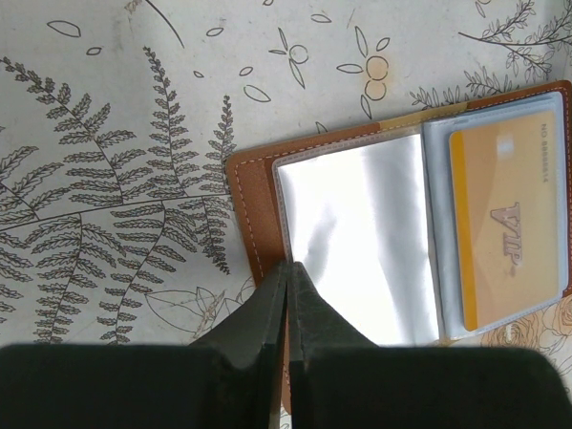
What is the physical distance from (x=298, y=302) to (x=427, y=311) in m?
0.092

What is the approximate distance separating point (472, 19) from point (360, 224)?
0.096 meters

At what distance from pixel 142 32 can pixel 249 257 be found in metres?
0.081

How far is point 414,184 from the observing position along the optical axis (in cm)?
15.8

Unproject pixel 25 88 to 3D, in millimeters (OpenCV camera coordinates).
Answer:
(-76, -37, 120)

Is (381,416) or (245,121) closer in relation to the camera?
(381,416)

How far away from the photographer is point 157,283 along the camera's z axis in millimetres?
141

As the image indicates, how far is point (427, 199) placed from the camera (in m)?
0.161

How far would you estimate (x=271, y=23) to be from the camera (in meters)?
0.139

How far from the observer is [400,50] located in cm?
15.6

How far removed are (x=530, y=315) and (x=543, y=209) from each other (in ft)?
0.196

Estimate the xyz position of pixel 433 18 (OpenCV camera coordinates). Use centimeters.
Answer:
(5.7, -7.6, 15.9)

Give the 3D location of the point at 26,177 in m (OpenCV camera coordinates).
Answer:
(-0.078, -0.011, 0.123)

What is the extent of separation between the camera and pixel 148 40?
0.128m

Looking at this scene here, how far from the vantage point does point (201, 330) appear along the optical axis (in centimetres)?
14.8

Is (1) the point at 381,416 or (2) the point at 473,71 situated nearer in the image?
(1) the point at 381,416

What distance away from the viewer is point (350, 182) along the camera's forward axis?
5.97 inches

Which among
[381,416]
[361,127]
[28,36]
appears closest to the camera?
[381,416]

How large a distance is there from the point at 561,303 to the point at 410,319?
3.87 inches

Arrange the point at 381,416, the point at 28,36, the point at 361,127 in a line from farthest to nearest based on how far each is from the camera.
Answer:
1. the point at 361,127
2. the point at 28,36
3. the point at 381,416

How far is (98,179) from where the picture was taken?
0.426 ft

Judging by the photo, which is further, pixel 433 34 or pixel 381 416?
pixel 433 34

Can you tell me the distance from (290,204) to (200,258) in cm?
3.7
